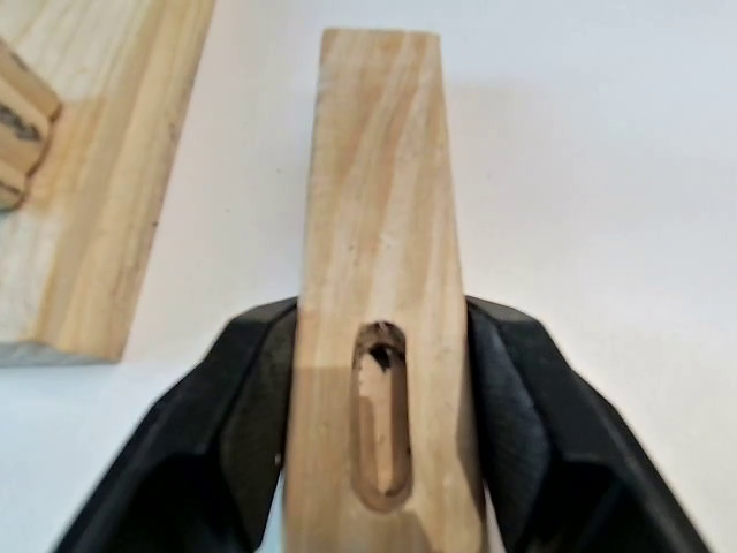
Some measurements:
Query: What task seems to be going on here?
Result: The gripper seems to be handling a wooden part, perhaps to assemble something.
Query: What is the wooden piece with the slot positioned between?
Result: It is between the two black gripper fingers.
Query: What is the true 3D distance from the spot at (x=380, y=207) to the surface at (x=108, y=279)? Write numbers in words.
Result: Eight centimetres.
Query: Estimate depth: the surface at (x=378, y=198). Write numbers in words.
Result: Nine centimetres.
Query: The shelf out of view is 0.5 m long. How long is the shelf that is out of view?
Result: The shelf is 0.5 m long.
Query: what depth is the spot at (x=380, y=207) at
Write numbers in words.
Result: Nine centimetres.
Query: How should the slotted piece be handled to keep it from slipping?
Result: Grip it firmly by its sides.
